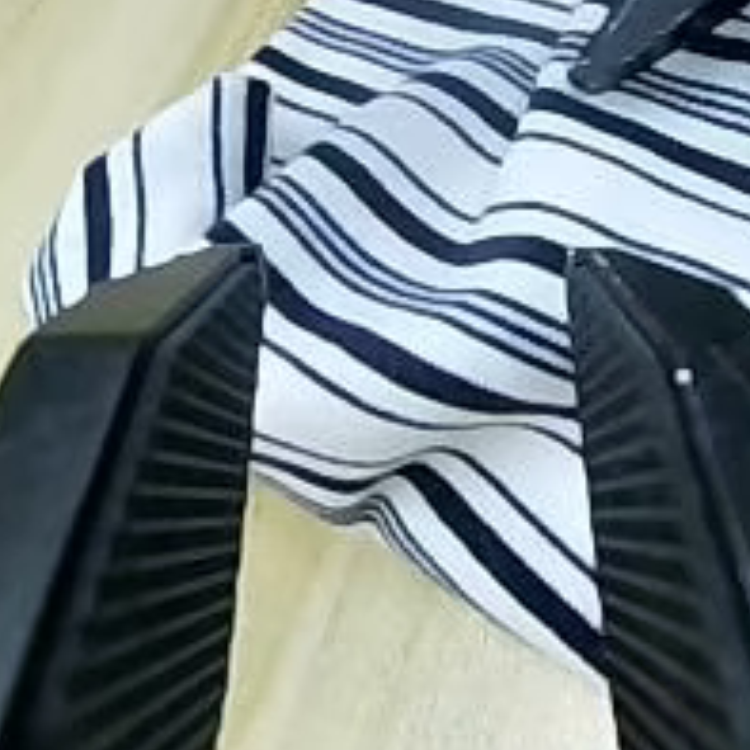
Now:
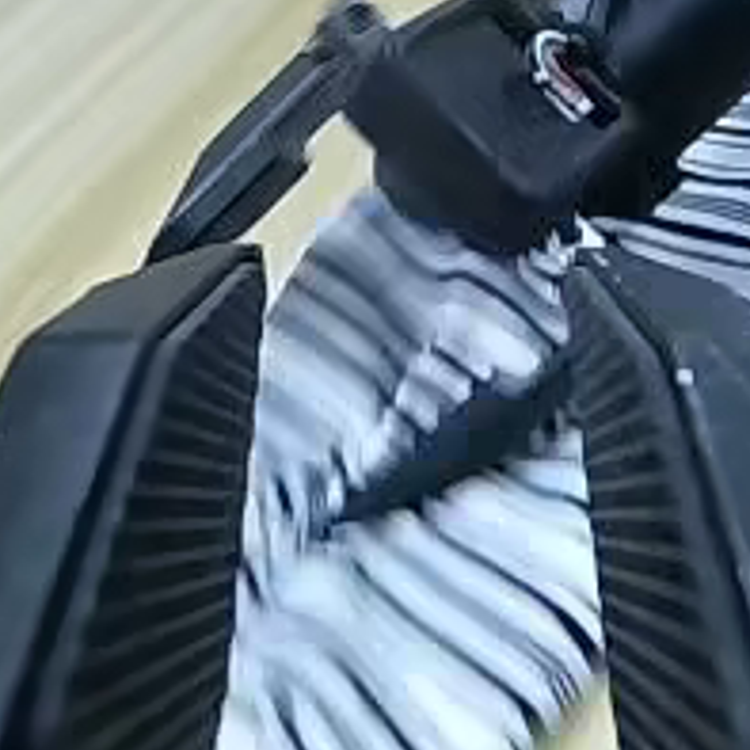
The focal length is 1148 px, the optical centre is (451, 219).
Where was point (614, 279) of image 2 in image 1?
on the gripper
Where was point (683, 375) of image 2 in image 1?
on the gripper
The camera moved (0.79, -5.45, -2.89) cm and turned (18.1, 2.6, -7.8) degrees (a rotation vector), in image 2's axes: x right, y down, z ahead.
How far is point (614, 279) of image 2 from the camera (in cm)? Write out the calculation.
In image 1: it moves with the camera, so can't triangulate
Estimated depth ≈ 8.6 cm
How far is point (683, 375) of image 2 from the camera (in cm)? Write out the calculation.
In image 1: it moves with the camera, so can't triangulate
Estimated depth ≈ 7.2 cm
